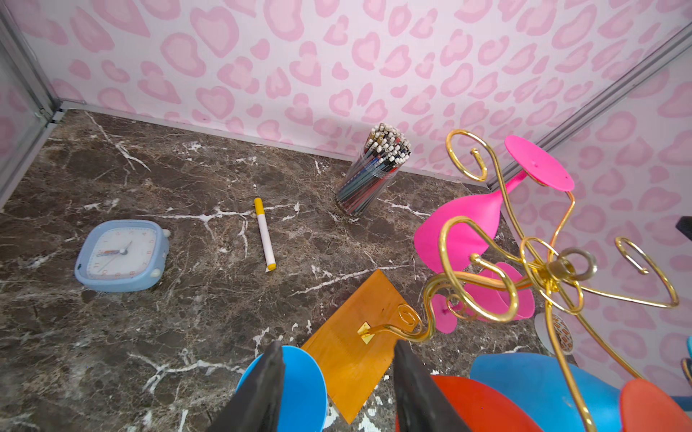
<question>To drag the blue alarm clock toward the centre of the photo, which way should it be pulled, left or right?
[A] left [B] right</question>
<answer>B</answer>
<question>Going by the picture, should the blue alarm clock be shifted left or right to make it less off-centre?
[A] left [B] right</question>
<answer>B</answer>
